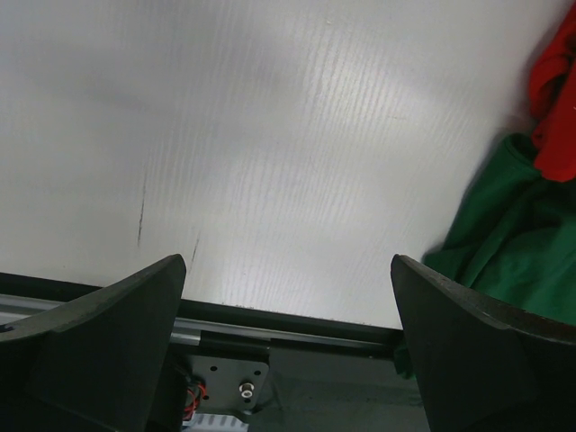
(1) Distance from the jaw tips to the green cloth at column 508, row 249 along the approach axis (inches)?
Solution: 2.5
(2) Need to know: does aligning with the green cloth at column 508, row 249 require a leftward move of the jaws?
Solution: No
